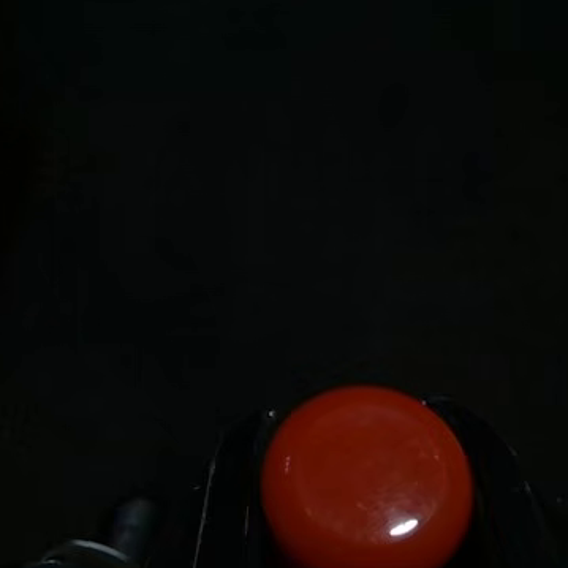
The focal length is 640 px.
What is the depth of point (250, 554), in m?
0.070
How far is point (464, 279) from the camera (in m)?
0.663
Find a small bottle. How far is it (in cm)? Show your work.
Location: (366, 486)
Edge pixels: (276, 544), (458, 544)
Apparent size = 458 - 276 = 182 px
True size ≈ 2.0 cm
Depth = focal length · true size / apparent size = 640 · 2.0 / 182 = 7.0 cm
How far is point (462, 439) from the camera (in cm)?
8.3
